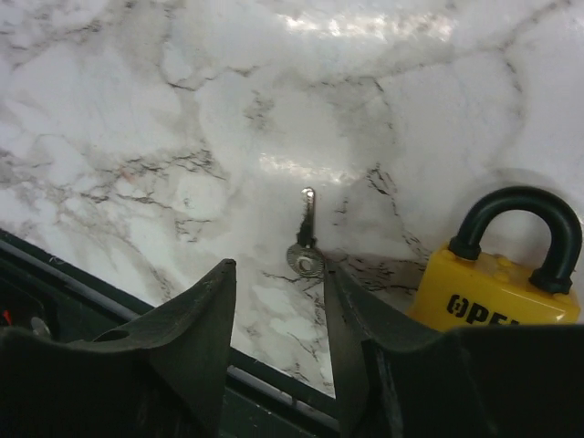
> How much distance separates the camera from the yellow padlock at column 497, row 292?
10.9 centimetres
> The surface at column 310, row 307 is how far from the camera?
17.9 centimetres
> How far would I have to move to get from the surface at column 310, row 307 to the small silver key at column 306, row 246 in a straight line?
3.3 centimetres
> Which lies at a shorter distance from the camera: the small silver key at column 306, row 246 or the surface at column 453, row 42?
the surface at column 453, row 42
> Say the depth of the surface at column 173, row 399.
7.2 centimetres
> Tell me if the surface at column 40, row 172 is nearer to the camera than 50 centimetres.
yes
